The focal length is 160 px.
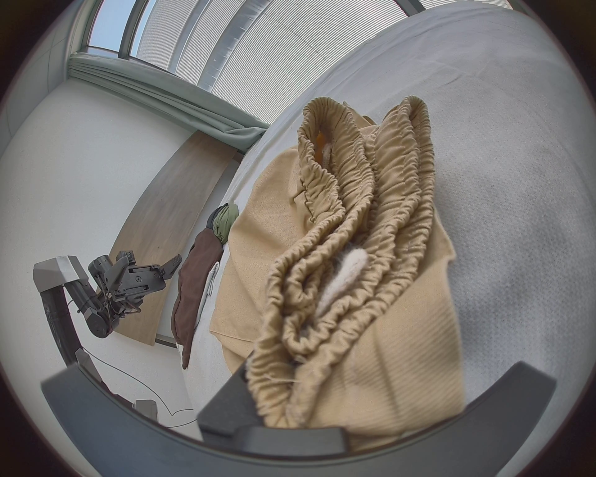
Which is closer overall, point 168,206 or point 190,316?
point 190,316

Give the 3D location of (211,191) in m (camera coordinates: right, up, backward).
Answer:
(-0.587, 0.326, -1.004)

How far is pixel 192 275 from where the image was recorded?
1.324 feet

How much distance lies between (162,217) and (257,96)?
3.312 feet

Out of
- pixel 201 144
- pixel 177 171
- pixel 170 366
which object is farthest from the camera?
pixel 201 144

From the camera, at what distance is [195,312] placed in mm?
351

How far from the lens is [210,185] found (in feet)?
3.32

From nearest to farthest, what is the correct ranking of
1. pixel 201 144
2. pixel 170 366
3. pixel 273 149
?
pixel 273 149 → pixel 170 366 → pixel 201 144

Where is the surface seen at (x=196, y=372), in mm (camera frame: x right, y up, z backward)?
(-218, -286, -248)

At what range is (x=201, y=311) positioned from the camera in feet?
1.17

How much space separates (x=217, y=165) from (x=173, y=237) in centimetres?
63.2

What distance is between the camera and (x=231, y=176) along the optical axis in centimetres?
113.7

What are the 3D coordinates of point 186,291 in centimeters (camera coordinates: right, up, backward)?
(-31.5, -14.9, -39.0)

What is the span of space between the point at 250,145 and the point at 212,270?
43.98 inches

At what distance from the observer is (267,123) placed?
1.06m

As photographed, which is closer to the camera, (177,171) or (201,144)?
(177,171)

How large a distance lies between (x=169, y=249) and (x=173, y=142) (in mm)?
834

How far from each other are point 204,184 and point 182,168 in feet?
0.64

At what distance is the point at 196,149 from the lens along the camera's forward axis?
1.00 metres

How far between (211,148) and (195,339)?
4.243 feet

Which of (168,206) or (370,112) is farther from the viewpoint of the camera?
(168,206)

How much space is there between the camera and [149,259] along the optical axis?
0.67 meters

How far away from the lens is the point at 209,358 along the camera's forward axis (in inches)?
8.48
